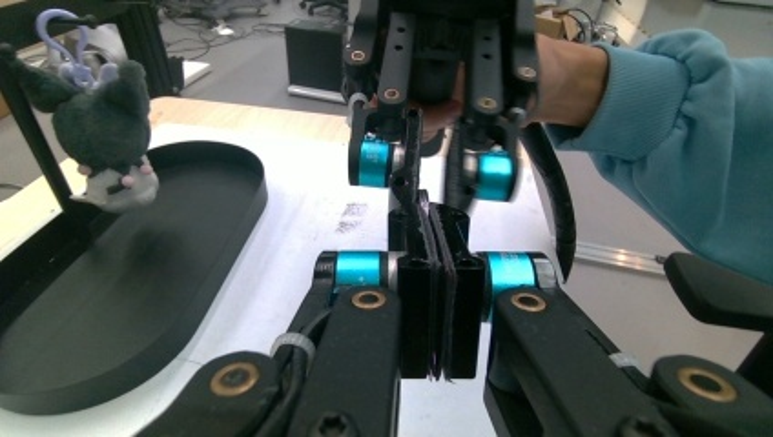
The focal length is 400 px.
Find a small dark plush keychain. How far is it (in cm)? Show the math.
Position in the image: (101, 106)
Edges: (54, 129), (145, 83)
Apparent size = √((145 - 54)² + (129 - 83)²) = 102 px
Real size ≈ 7.9 cm
Distance = focal length × real size / apparent size = 400 × 7.9 / 102 = 31.0 cm
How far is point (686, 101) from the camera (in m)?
0.250
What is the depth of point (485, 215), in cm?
43.6
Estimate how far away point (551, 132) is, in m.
0.278
